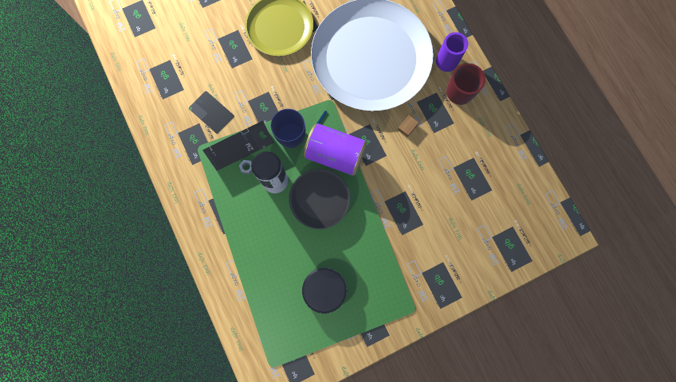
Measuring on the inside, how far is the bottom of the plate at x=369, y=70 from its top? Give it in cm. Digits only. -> 2.1
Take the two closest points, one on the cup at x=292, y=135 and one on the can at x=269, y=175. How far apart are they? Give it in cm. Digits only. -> 4.1
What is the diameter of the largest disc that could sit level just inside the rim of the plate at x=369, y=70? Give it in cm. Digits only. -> 25.6
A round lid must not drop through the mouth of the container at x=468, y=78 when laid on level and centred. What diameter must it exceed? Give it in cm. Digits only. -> 5.9
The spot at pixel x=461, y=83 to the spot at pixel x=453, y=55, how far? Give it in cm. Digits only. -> 8.2
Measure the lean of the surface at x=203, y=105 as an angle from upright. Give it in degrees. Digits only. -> 90
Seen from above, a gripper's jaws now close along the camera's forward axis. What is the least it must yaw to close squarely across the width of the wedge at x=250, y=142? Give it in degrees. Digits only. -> 28
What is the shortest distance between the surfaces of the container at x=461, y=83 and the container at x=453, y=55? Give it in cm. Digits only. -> 1.6
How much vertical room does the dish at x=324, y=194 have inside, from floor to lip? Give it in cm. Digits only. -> 2.1
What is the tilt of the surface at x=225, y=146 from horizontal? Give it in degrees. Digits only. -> 61
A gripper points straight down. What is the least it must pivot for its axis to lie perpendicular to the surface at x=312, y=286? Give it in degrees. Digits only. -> 0
